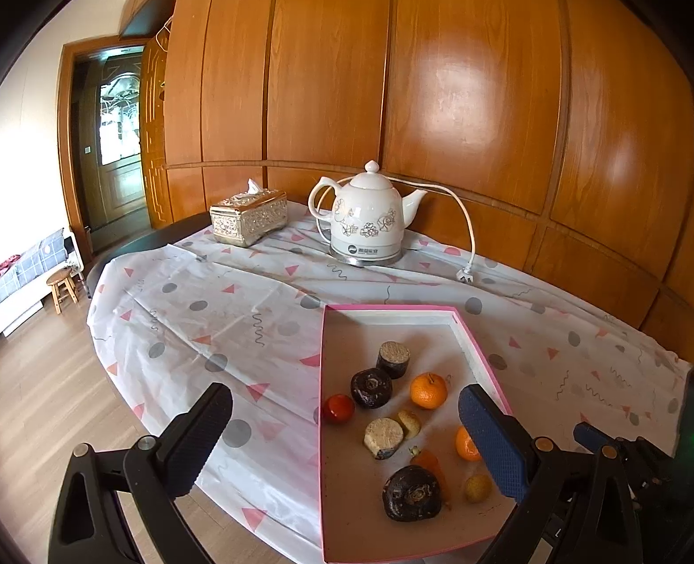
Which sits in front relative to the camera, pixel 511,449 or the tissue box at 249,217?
It looks like pixel 511,449 is nearer.

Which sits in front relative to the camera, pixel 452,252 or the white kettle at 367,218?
It looks like the white kettle at 367,218 is nearer.

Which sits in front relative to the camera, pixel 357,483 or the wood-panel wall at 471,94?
It looks like pixel 357,483 is nearer.

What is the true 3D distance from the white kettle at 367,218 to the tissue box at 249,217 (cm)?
Estimated: 26.3 cm.

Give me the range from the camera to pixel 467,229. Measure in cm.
About 54.5 cm from the camera.

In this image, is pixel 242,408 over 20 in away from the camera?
No

